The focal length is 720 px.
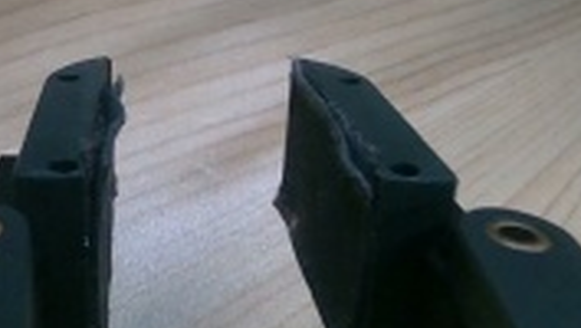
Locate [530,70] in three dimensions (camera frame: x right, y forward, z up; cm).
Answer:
(6.0, 19.8, 2.5)

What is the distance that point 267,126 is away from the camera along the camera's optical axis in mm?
160

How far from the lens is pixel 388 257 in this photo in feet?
0.262

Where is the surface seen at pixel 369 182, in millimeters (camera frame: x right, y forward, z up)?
(8, 80, -2)

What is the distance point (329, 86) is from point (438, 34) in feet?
0.363

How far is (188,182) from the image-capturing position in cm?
14.5

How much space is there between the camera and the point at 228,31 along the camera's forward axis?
17.5cm

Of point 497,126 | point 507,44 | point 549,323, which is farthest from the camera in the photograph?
point 507,44

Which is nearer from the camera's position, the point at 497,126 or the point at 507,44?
the point at 497,126

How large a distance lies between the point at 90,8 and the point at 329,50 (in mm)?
60

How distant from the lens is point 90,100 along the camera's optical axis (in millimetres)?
85

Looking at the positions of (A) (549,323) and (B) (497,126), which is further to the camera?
(B) (497,126)

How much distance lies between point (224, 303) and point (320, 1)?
9.3 cm

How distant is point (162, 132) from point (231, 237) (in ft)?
0.089

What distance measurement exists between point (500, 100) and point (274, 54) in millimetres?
56

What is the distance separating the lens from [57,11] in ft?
0.529

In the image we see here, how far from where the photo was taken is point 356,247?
8.2 cm

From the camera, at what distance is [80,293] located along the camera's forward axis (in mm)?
75

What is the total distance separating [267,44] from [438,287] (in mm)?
107

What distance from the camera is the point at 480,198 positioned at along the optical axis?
166mm

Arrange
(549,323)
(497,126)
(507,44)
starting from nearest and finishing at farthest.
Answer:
(549,323) → (497,126) → (507,44)

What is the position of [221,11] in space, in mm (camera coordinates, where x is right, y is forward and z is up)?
(-17, 178, 38)
